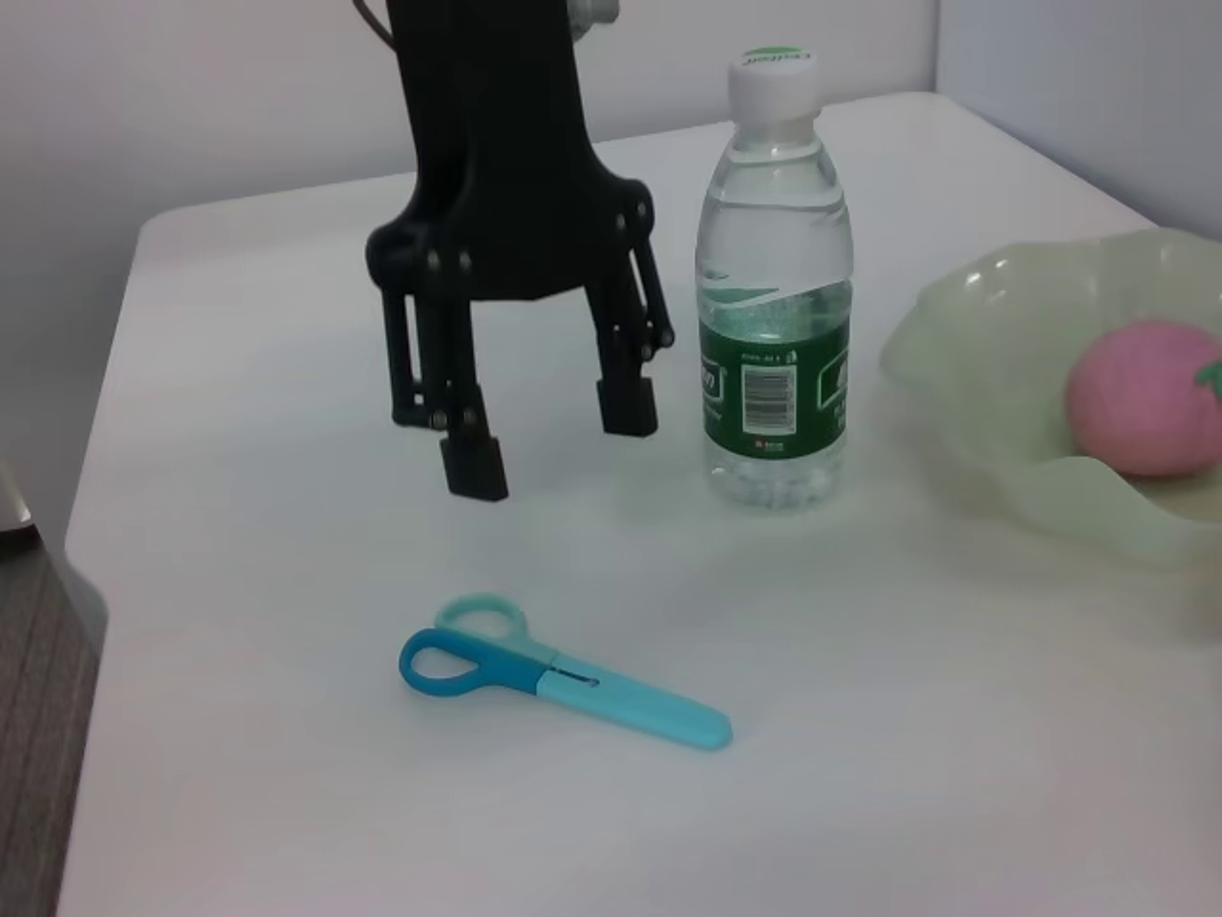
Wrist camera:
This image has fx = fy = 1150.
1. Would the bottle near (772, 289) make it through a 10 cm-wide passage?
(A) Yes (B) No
(A) Yes
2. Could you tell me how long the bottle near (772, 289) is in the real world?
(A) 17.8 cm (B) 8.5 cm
(A) 17.8 cm
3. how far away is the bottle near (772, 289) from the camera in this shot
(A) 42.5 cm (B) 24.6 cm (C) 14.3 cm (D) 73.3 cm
(A) 42.5 cm
